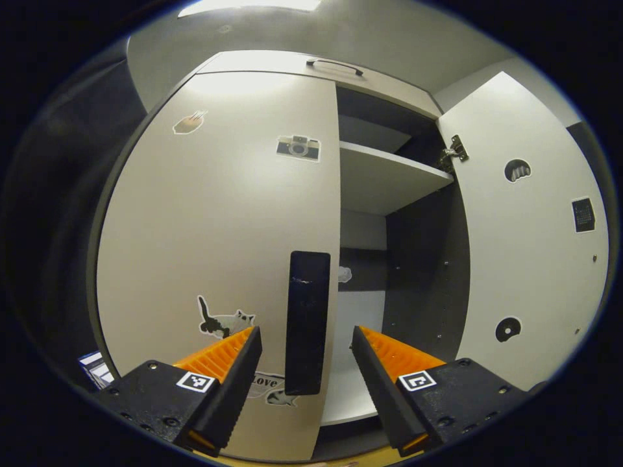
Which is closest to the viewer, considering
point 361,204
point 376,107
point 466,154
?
point 466,154

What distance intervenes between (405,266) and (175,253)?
0.456 m

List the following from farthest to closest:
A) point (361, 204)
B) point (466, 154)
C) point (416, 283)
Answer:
point (361, 204), point (416, 283), point (466, 154)

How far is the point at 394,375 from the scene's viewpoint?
7.3cm

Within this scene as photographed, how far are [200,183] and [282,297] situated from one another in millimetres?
143

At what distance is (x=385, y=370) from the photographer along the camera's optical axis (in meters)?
0.078

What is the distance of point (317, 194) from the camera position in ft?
0.654

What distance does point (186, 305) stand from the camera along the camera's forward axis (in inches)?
5.83

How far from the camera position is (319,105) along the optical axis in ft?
0.769

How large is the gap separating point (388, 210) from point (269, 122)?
0.409 m

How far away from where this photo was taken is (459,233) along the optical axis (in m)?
0.289

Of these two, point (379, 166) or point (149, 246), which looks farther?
point (379, 166)

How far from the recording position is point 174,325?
140 mm

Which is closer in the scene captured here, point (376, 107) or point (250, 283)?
point (250, 283)

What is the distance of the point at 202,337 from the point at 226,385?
103 millimetres

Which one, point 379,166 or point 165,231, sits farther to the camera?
point 379,166

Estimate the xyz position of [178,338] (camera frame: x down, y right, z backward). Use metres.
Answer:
(0.109, -0.122, -0.138)

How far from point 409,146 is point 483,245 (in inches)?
13.11

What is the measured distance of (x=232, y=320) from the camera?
0.155 metres

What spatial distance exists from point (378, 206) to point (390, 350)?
1.467 feet

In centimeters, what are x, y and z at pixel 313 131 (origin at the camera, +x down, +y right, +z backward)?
(-13.8, 0.3, -21.9)

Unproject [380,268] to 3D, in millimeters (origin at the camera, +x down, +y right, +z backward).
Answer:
(108, 187, -531)

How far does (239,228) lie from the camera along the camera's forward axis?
0.175 m
